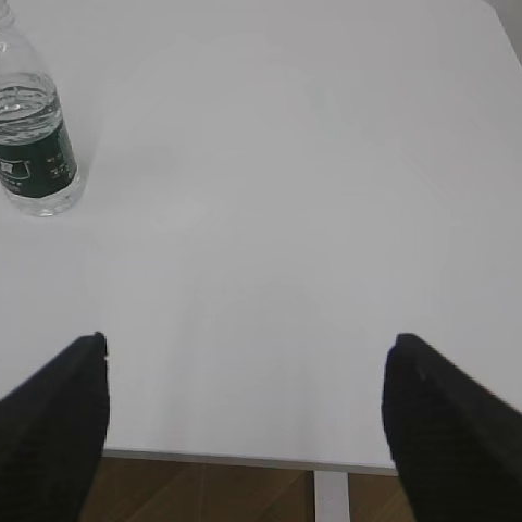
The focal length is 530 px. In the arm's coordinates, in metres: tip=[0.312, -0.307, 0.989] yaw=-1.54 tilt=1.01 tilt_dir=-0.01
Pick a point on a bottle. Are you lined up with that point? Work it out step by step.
Bottle: pixel (10, 87)
Spot straight below the gripper: (214, 501)
Error right in the image ≈ -0.140 m
Error up in the image ≈ 0.238 m
Image right, in the arm's axes = (cos(yaw), sin(yaw)) = (cos(-1.54), sin(-1.54)) = (0.031, -1.000)
Image up, in the arm's axes = (-sin(yaw), cos(yaw)) = (1.000, 0.031)
Move = error right * image right + error up * image up = -0.140 * (0.031, -1.000) + 0.238 * (1.000, 0.031) = (0.234, 0.147) m
New position = tip + move = (0.312, -0.307) + (0.234, 0.147) = (0.546, -0.160) m
Distance to move = sqrt(0.234^2 + 0.147^2) = 0.276 m
Lined up (within 0.02 m)? 0.276 >= 0.02, so no
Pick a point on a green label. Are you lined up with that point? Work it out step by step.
Green label: pixel (36, 169)
Spot straight below the gripper: (214, 501)
Error right in the image ≈ -0.134 m
Error up in the image ≈ 0.219 m
Image right, in the arm's axes = (cos(yaw), sin(yaw)) = (cos(-1.54), sin(-1.54)) = (0.031, -1.000)
Image up, in the arm's axes = (-sin(yaw), cos(yaw)) = (1.000, 0.031)
Move = error right * image right + error up * image up = -0.134 * (0.031, -1.000) + 0.219 * (1.000, 0.031) = (0.215, 0.141) m
New position = tip + move = (0.312, -0.307) + (0.215, 0.141) = (0.527, -0.166) m
Distance to move = sqrt(0.215^2 + 0.141^2) = 0.257 m
Lined up (within 0.02 m)? 0.257 >= 0.02, so no
